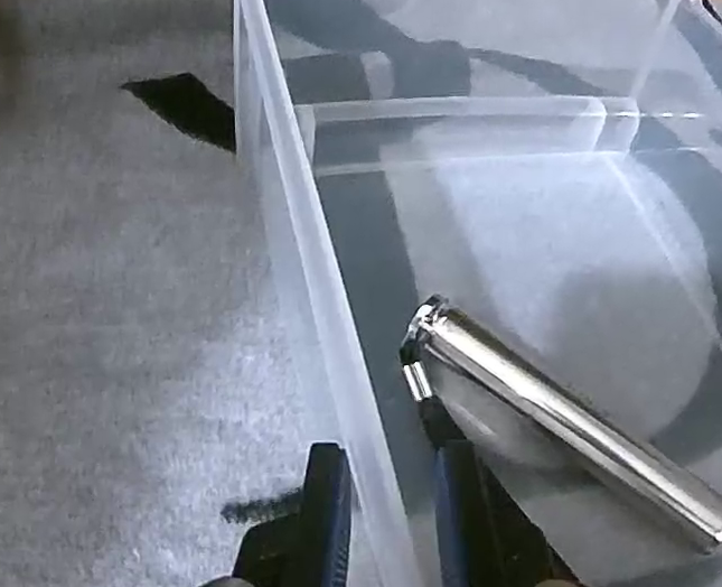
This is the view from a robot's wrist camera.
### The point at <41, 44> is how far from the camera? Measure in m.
0.249

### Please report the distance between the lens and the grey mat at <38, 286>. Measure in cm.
19.5

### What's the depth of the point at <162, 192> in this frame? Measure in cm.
22.3

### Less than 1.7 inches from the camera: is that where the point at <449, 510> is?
No

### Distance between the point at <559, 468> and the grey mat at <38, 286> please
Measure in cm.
16.1

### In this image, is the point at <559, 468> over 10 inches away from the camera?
No

